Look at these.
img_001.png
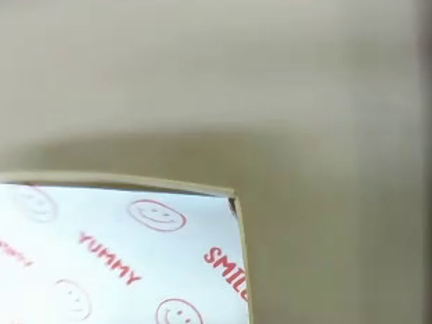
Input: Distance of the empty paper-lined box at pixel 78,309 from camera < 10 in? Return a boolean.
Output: true
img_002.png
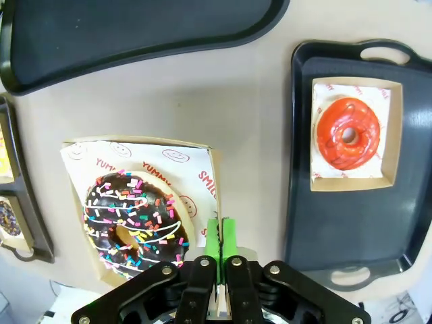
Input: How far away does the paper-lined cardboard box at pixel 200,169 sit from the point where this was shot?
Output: 5.8 in
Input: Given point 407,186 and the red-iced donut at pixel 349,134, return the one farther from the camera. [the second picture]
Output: point 407,186
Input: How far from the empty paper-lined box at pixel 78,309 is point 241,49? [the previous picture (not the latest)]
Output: 5.0 in
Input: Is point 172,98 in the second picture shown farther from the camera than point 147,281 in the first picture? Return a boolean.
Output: true
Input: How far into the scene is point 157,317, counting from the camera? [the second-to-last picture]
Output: 6.1 in
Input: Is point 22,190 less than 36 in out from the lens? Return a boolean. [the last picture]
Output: true
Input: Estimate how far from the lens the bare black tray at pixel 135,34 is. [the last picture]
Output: 11.6 in
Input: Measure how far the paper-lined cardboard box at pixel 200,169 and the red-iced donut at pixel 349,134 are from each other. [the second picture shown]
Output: 8.9 in
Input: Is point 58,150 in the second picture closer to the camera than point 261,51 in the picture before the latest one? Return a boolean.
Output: false
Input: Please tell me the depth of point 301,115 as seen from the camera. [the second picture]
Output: 12.0 in
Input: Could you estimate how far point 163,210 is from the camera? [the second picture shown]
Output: 5.9 in
